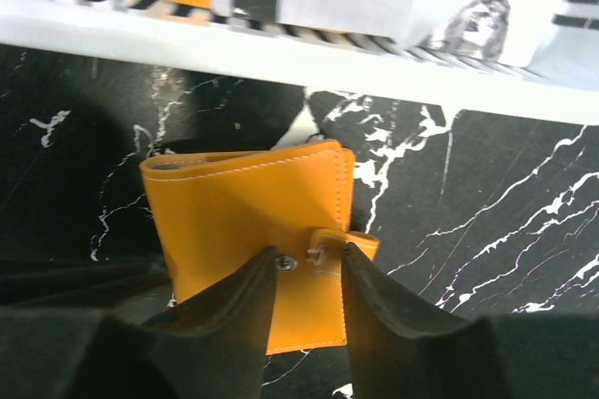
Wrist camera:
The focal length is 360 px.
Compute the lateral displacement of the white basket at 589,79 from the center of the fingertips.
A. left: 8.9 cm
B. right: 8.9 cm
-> B
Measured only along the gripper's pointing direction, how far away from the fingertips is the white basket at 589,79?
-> 1.8 cm
